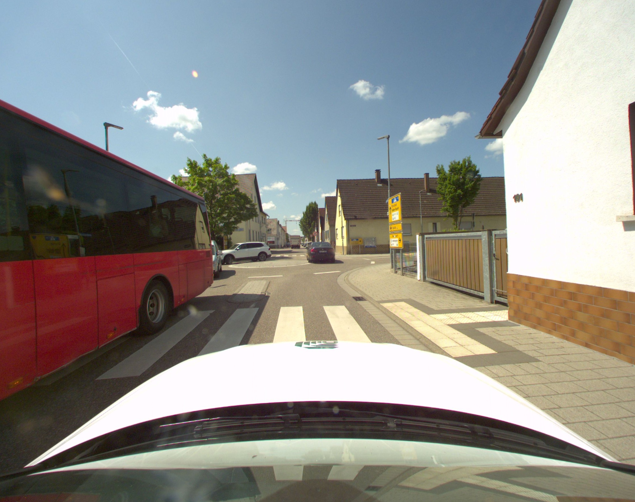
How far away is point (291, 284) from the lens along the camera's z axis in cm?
945

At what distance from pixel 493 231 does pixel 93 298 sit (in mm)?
7235

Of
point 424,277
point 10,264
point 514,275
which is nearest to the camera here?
point 10,264

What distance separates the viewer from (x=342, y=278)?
36.2 feet

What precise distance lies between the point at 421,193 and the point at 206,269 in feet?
96.5

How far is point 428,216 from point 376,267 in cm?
1792

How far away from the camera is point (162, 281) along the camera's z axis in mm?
4949

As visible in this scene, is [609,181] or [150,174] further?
[150,174]

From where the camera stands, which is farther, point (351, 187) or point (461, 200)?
point (351, 187)

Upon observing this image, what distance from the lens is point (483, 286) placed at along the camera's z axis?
20.3 ft

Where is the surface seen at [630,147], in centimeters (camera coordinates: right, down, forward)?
(349, -114, 296)

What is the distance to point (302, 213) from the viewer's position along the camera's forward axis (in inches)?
2228

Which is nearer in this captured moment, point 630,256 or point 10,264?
point 10,264

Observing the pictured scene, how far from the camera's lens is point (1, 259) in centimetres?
219

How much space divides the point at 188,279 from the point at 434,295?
20.1 feet

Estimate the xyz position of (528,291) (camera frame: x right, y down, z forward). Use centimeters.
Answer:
(340, 63, 433)

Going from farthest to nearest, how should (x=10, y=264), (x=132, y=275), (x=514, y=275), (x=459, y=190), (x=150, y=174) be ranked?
(x=459, y=190) → (x=150, y=174) → (x=514, y=275) → (x=132, y=275) → (x=10, y=264)

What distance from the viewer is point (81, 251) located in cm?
295

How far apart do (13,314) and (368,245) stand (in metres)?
27.6

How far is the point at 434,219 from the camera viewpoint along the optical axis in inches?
1151

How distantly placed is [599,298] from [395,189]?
2993 cm

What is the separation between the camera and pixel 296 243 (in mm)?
68969

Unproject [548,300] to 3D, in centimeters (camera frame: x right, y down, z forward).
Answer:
(341, 71, 398)
